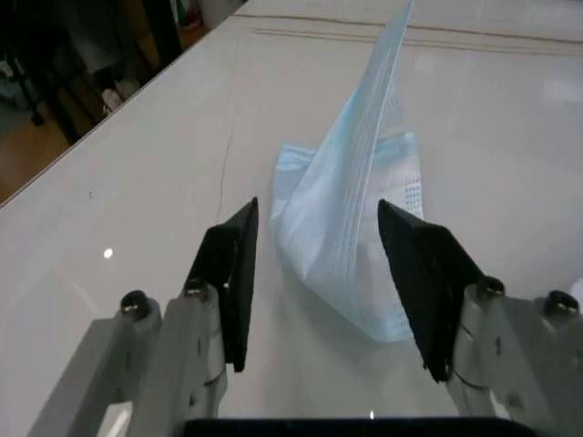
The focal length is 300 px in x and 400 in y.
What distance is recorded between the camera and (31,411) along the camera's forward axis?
0.432ft

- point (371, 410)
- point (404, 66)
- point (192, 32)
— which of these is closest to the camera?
point (371, 410)

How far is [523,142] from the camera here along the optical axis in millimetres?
190

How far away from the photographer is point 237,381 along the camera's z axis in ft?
0.425

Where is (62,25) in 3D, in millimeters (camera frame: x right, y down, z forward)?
(-1008, -651, 1296)

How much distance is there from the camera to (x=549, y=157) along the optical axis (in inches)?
7.10

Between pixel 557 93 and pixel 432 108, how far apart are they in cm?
8.9

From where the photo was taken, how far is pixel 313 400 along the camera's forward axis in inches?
4.82

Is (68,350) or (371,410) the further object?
(68,350)

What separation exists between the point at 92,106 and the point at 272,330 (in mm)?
1839

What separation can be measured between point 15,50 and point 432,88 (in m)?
1.638

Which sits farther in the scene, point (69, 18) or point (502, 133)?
point (69, 18)

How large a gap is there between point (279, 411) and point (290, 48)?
25.3cm

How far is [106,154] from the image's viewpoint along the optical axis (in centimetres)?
23.0

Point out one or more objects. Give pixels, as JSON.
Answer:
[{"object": "crumpled pale-blue pleated face mask", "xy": [360, 238]}]

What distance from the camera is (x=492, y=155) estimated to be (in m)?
0.187

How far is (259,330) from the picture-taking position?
0.464 feet

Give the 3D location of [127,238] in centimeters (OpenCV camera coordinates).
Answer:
(-10.0, 0.9, 18.0)
